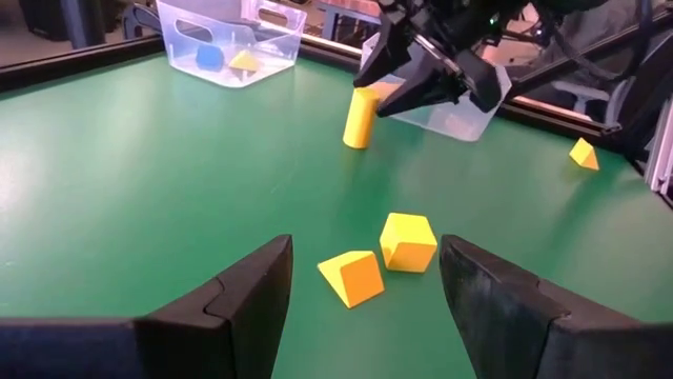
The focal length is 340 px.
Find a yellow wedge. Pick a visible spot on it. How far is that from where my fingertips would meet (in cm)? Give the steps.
Where the fingertips would meet: at (370, 252), depth ~ 11.0 cm
Yellow wedge: at (352, 276), depth ~ 22.0 cm
Ahead = object depth - fingertip depth = 22.0 - 11.0 = 11.0 cm
Right of the fingertips ~ -0.1 cm
Down from the fingertips ~ 3.5 cm
Distance = sqrt(ahead**2 + right**2 + down**2) = sqrt(11.0**2 + (-0.1)**2 + 3.5**2) = 11.5 cm
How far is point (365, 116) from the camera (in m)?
0.361
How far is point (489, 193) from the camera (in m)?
0.368
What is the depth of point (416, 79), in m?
0.318
